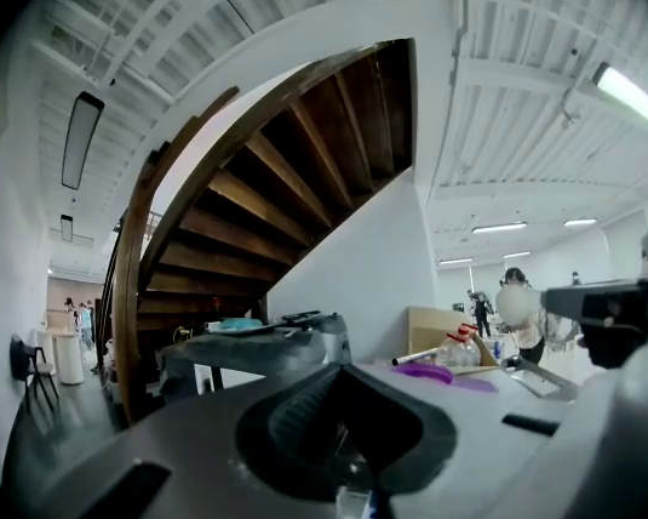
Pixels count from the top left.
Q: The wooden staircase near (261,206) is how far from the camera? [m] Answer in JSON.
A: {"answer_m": 1.16}
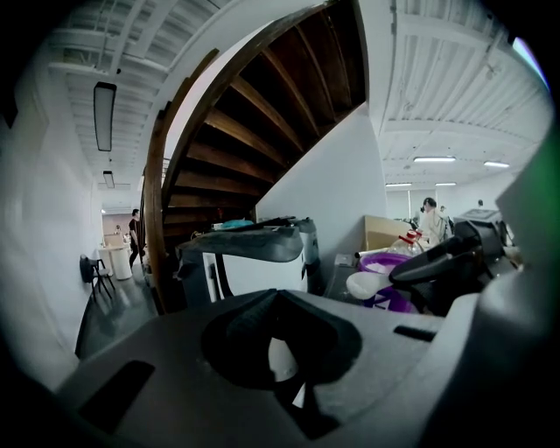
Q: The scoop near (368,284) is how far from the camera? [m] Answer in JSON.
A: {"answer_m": 0.15}
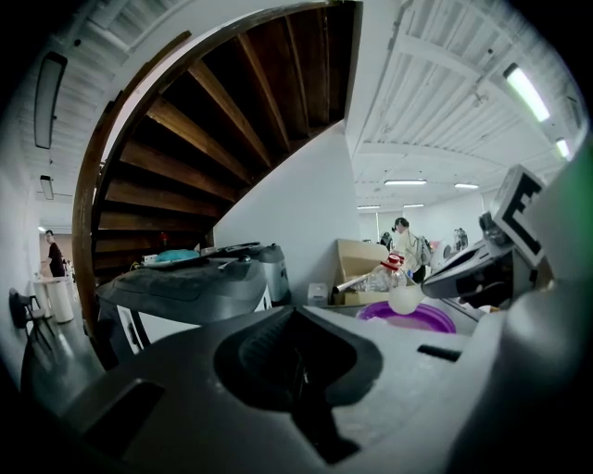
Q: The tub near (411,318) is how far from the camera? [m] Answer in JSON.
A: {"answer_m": 0.21}
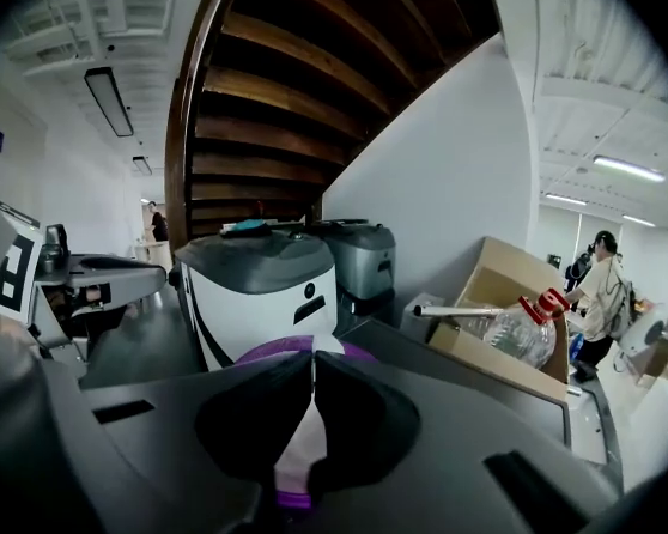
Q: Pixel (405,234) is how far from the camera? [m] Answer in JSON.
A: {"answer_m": 1.30}
